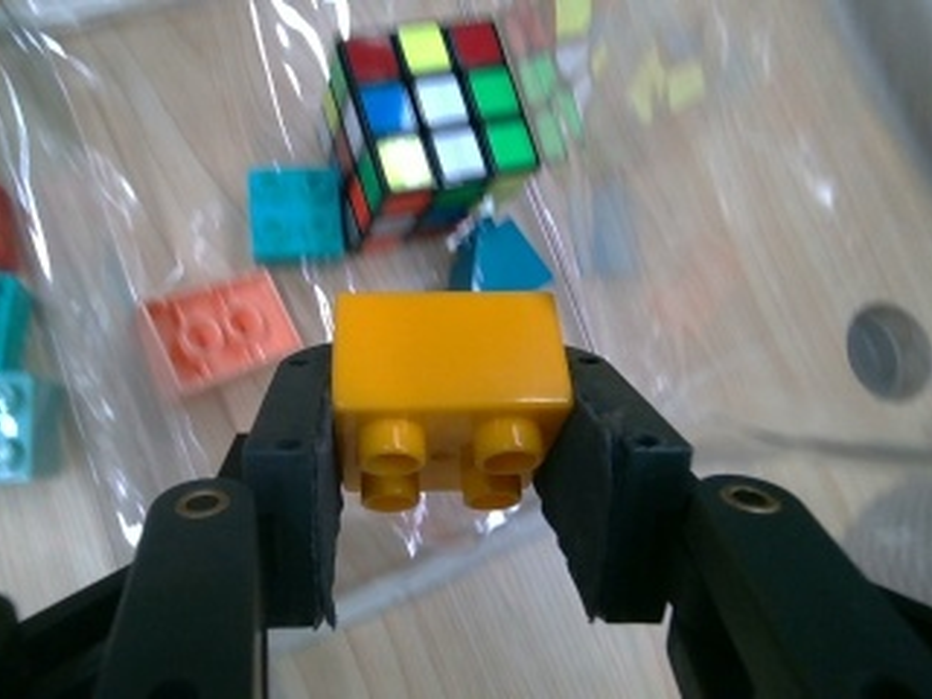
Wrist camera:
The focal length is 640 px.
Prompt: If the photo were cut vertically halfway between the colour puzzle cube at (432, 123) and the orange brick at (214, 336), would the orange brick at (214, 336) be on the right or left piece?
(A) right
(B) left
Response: B

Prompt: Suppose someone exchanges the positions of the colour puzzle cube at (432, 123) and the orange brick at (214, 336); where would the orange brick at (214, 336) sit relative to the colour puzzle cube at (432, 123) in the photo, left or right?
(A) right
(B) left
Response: A

